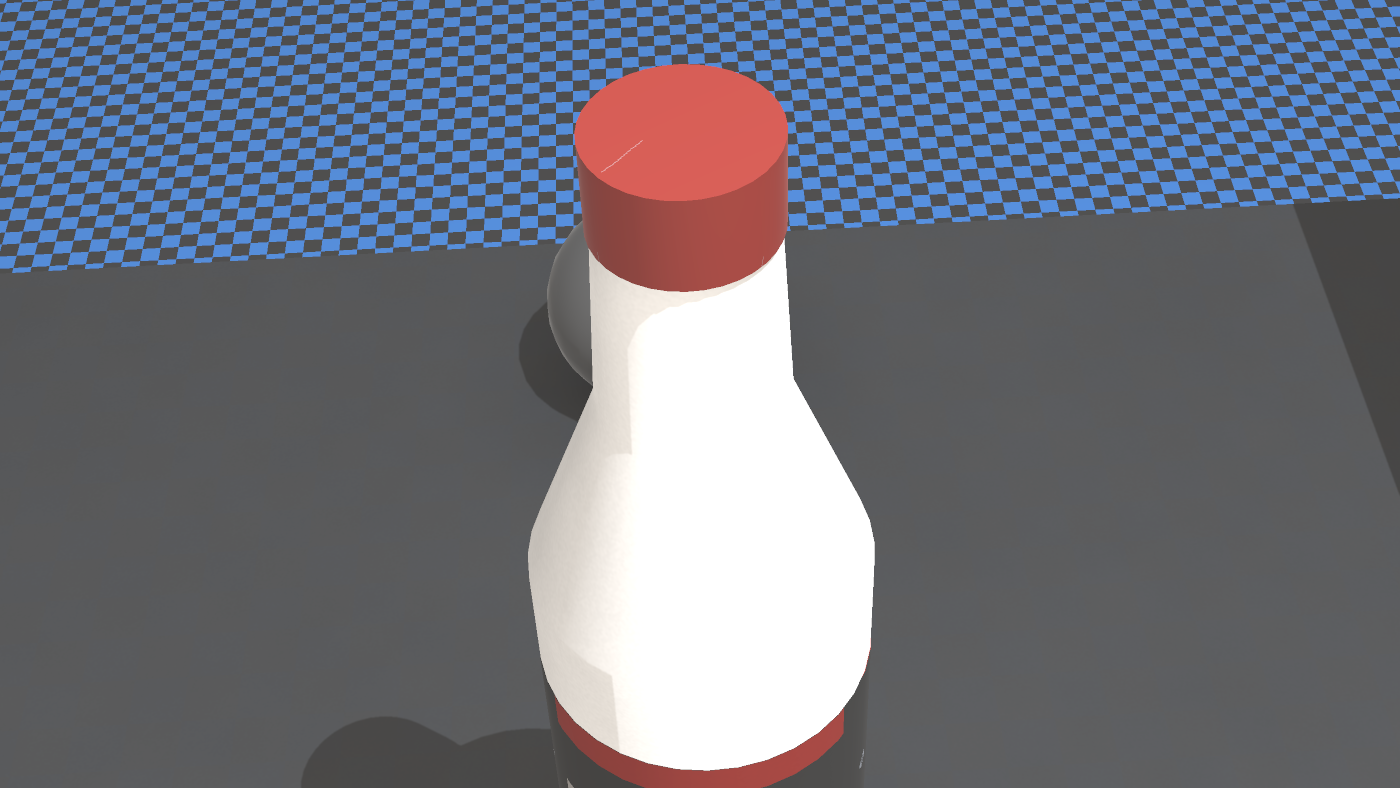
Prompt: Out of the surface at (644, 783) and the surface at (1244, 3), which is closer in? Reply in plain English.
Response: The surface at (644, 783) is nearer.

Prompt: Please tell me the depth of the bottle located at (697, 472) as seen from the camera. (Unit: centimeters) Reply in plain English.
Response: 31.8 centimetres.

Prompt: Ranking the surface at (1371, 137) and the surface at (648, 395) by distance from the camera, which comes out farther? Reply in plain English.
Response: The surface at (1371, 137), by depth.

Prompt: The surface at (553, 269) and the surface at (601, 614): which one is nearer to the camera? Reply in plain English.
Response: I'd say the surface at (601, 614).

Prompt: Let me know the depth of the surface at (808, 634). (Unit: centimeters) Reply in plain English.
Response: 33.8 centimetres or so.

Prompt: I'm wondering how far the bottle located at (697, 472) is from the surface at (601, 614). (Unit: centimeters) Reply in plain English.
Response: About 3.4 centimetres.

